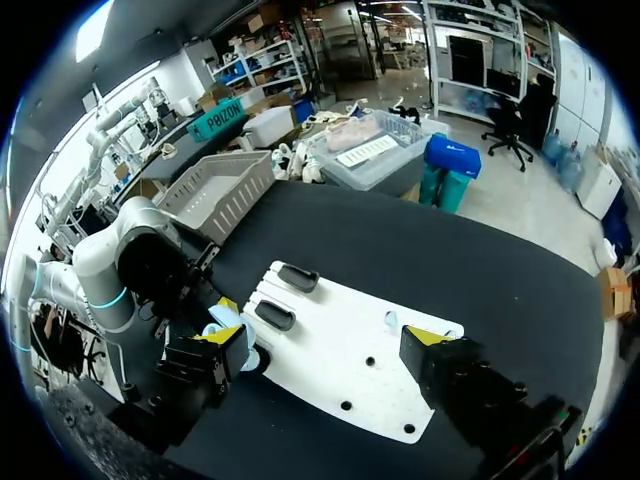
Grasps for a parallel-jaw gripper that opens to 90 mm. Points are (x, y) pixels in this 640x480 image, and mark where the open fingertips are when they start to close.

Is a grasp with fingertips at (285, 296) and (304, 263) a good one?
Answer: Yes

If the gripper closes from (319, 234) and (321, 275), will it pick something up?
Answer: No

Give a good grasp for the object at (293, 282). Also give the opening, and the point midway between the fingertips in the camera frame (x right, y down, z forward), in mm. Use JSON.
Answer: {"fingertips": [[292, 297], [309, 268]], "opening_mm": 49, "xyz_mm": [-32, 45, 295]}

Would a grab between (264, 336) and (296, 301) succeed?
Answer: Yes

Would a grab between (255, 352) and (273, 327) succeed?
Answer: No

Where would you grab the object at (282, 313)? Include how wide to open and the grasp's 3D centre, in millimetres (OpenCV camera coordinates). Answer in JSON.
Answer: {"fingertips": [[271, 334], [289, 303]], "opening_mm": 49, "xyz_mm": [-59, 91, 268]}

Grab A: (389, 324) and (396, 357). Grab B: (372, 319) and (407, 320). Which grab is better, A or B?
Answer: B

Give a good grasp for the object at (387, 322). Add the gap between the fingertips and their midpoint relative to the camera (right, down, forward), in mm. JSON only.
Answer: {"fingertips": [[375, 324], [403, 322]], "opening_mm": 35, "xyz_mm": [77, 87, 232]}

